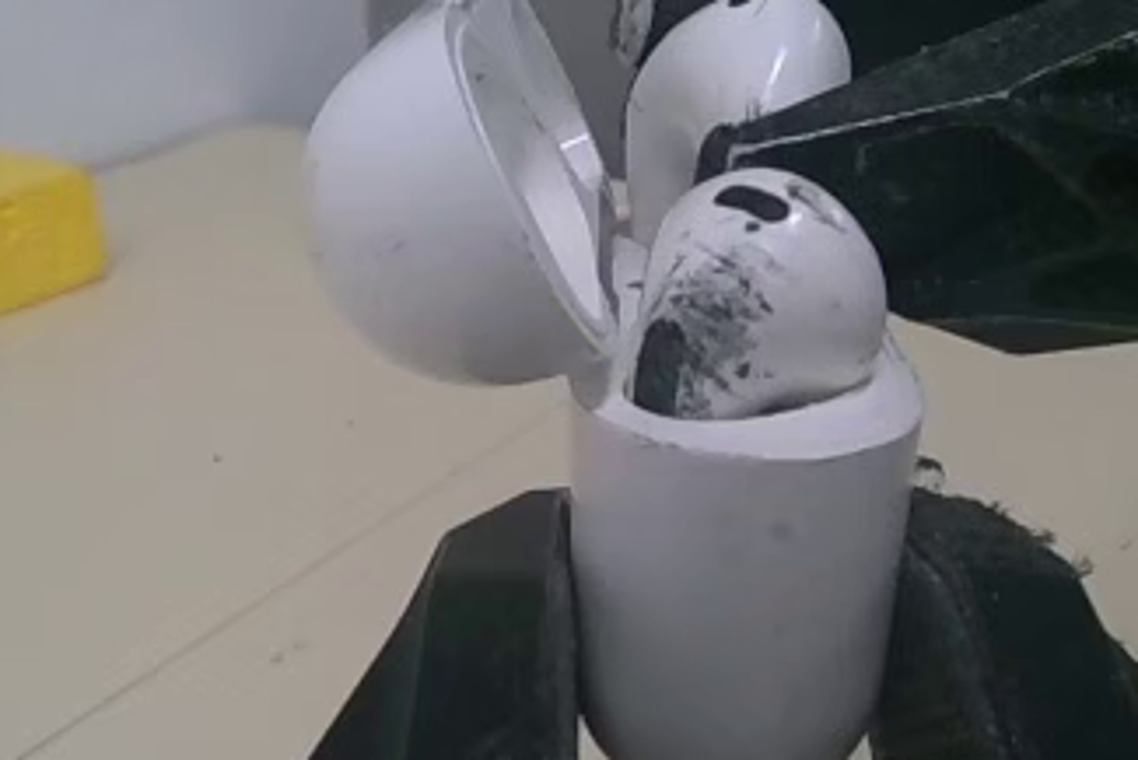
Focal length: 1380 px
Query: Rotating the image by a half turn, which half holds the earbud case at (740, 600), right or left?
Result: Left.
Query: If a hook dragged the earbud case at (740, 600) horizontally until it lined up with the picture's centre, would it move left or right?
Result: Left.
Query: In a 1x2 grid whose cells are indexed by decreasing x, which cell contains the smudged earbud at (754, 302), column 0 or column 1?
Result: Column 0.
